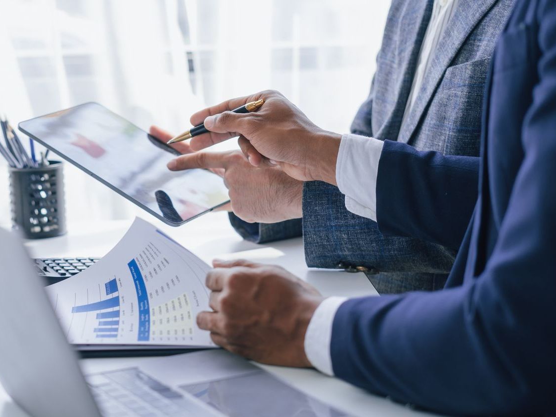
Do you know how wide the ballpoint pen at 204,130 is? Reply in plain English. My estimate is 0.011 m.
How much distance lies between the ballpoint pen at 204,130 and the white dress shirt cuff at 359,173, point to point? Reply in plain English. Around 0.210 m.
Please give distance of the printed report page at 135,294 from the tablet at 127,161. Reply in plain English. Estimated: 0.269 m.
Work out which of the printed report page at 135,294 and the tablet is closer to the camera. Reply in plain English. The printed report page is the nearer one.
